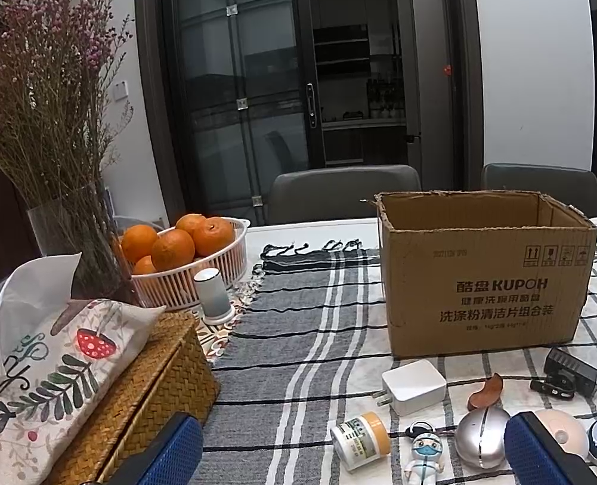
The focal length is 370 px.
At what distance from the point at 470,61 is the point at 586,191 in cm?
86.6

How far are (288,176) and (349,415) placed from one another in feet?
2.212

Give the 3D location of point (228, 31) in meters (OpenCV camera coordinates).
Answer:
(-0.375, -1.048, 1.573)

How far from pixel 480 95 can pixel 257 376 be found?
151.8 cm

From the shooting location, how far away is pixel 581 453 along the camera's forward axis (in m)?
0.189

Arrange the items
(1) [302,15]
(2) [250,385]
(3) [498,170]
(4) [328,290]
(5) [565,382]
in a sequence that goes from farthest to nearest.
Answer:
(1) [302,15]
(3) [498,170]
(4) [328,290]
(2) [250,385]
(5) [565,382]

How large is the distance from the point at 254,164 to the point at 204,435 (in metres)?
1.612

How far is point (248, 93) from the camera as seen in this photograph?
1682 millimetres

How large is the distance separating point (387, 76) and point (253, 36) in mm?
2041

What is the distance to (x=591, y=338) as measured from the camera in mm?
338

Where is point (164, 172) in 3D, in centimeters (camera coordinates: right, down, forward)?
(-69.6, -38.1, 179.6)

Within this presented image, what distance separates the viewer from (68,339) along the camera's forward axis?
25.3cm

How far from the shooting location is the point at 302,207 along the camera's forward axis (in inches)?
35.04

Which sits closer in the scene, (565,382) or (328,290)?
(565,382)

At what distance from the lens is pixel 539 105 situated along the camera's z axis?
1324mm

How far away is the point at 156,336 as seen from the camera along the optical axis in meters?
0.334

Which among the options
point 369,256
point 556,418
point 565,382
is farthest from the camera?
point 369,256

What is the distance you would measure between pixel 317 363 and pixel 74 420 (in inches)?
10.65

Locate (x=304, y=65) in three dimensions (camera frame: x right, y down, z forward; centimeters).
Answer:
(0.1, -82.5, 156.2)

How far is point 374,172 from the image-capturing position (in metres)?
0.854

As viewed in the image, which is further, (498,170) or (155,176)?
(155,176)

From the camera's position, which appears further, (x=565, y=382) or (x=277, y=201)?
(x=277, y=201)

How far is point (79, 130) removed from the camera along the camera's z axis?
1.271ft
